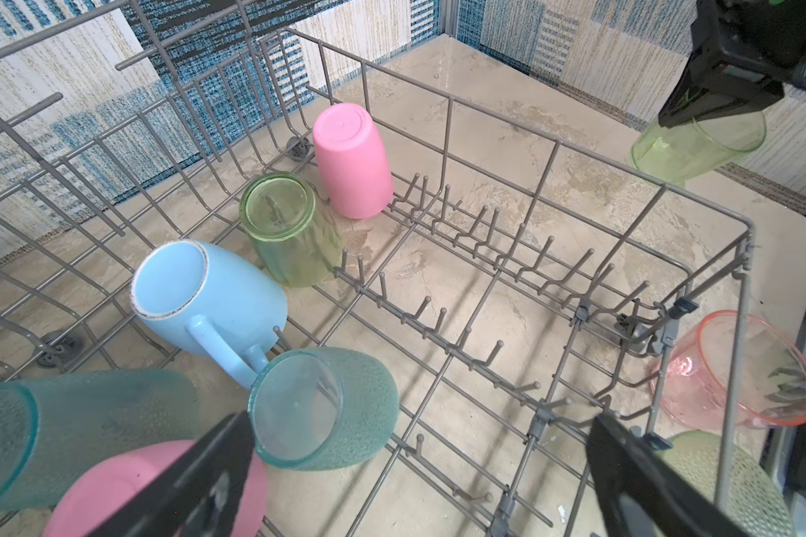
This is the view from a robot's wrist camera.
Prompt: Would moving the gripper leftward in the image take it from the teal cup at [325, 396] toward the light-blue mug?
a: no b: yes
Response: b

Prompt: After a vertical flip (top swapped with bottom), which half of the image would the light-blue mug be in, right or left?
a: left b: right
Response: a

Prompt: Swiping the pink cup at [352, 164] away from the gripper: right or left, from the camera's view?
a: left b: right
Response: a

